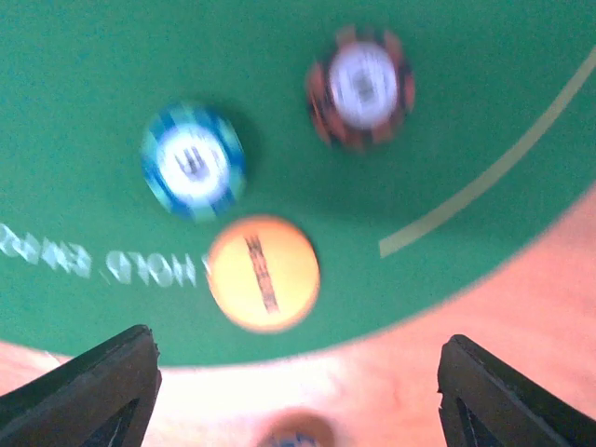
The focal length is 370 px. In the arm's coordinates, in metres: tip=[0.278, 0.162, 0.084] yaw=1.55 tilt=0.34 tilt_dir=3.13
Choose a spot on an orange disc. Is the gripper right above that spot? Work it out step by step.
Orange disc: pixel (264, 275)
Spot straight below the gripper: (303, 283)
Error right in the picture ~ -0.018 m
Error up in the picture ~ 0.004 m
Picture right, in the arm's axes = (cos(yaw), sin(yaw)) = (cos(1.55), sin(1.55)) = (0.021, 1.000)
Picture up, in the arm's axes = (-sin(yaw), cos(yaw)) = (-1.000, 0.021)
Move = error right * picture right + error up * picture up = -0.018 * (0.021, 1.000) + 0.004 * (-1.000, 0.021) = (-0.004, -0.018) m
New position = tip + move = (0.278, 0.162) + (-0.004, -0.018) = (0.274, 0.144) m
Distance to move = sqrt((-0.004)**2 + (-0.018)**2) = 0.018 m
Lined up (within 0.02 m)? 0.018 < 0.02, so yes
